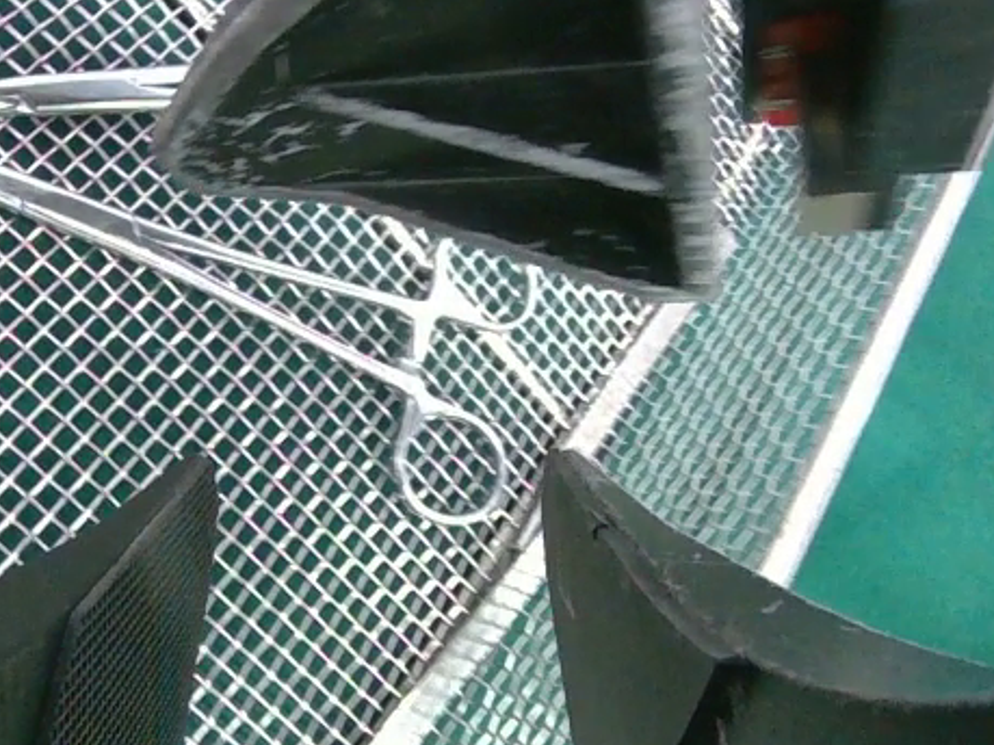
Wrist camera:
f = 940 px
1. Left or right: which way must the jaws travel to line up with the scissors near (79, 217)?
I'm going with left.
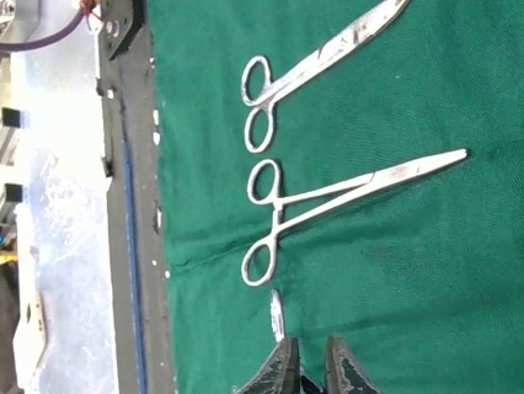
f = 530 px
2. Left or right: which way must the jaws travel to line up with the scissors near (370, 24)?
I'm going with right.
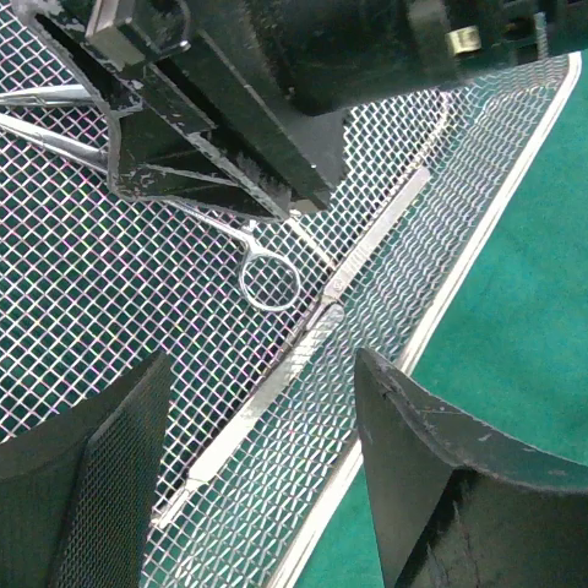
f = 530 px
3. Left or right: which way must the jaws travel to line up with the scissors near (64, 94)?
I'm going with left.
